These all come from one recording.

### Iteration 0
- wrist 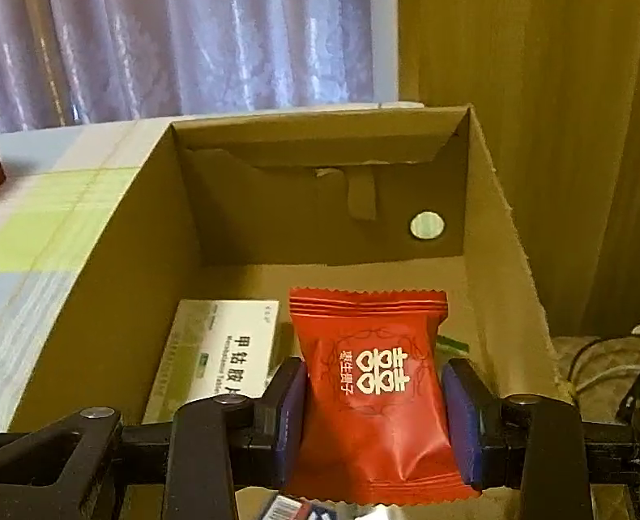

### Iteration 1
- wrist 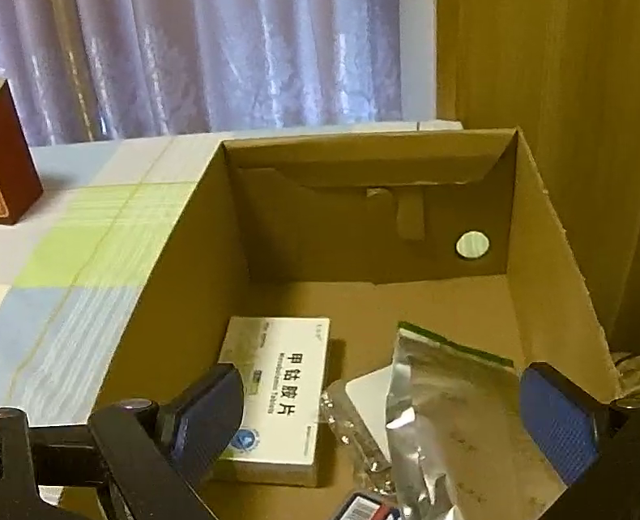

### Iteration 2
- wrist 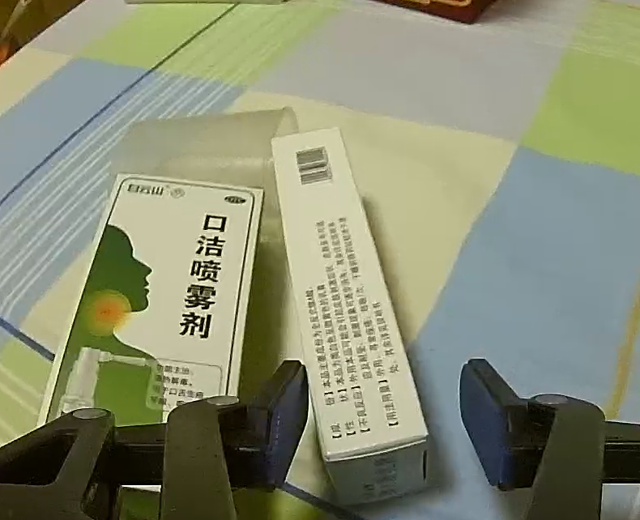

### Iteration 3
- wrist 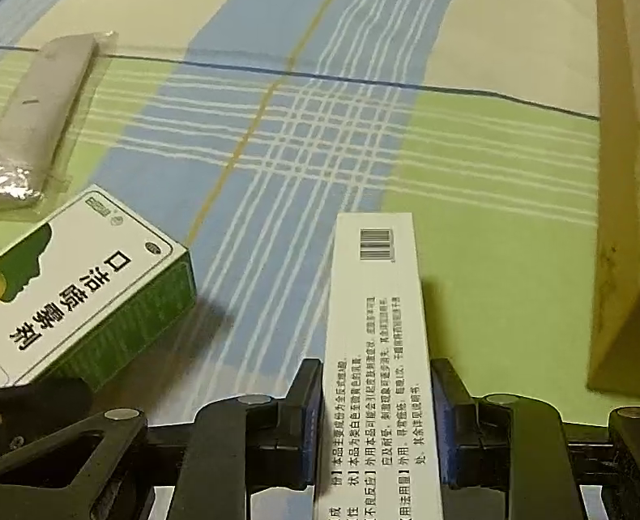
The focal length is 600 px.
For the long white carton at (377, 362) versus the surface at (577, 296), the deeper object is the surface at (577, 296).
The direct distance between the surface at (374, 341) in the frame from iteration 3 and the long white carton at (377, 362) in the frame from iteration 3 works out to 0.006 m.
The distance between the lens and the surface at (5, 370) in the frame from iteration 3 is 0.164 m.
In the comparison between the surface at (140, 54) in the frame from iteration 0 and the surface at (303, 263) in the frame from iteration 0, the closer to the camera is the surface at (303, 263) in the frame from iteration 0.
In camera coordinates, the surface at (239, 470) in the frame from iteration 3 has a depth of 0.077 m.
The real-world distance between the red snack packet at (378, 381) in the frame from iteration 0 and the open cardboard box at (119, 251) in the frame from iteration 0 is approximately 0.227 m.
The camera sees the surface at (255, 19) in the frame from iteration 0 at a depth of 1.451 m.
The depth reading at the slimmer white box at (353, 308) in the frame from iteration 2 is 0.152 m.
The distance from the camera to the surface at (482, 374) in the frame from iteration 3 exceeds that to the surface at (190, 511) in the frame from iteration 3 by 0.142 m.
